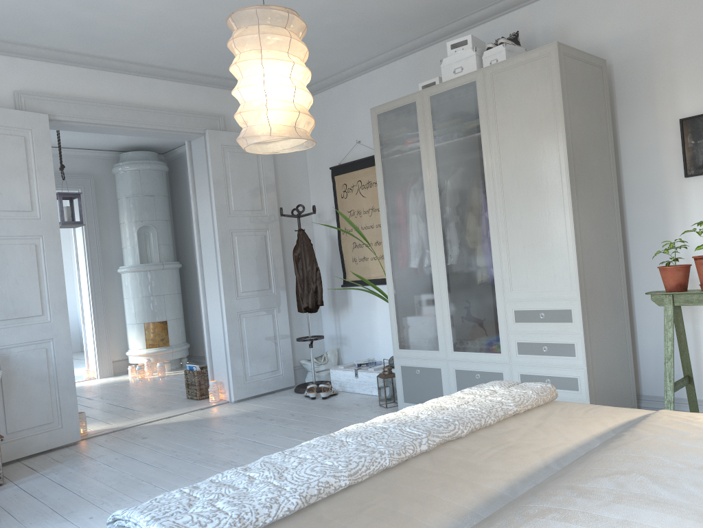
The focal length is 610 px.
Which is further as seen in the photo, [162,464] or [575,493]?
[162,464]

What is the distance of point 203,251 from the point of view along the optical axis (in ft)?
17.7

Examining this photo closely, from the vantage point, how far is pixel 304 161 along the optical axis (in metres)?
6.01

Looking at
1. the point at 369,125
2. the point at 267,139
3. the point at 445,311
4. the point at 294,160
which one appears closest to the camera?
the point at 267,139

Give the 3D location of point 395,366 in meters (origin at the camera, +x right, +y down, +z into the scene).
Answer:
(0.32, 0.65, 4.35)

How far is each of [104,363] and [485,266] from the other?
4.76 metres

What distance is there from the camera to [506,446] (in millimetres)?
1592

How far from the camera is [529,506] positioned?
3.65ft

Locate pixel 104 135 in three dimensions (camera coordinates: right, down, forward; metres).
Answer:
(-2.80, -1.58, 6.89)

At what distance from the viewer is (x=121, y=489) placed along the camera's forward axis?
10.7 feet

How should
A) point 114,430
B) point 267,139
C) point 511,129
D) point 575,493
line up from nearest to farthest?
1. point 575,493
2. point 267,139
3. point 511,129
4. point 114,430

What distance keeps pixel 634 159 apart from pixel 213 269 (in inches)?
134

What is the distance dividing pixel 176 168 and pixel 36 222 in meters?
4.07

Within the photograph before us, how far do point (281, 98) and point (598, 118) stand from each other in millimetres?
2124

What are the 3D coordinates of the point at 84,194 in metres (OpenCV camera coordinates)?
(-3.27, -0.98, 7.45)

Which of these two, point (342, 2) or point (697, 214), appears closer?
point (697, 214)

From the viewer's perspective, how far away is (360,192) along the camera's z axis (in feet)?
18.0

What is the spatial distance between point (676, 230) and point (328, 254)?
3.14 meters

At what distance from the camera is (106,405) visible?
566cm

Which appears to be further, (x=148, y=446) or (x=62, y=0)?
(x=148, y=446)

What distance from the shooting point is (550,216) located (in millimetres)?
3409

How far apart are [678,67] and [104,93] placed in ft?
13.0

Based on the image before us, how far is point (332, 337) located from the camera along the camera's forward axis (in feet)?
19.5
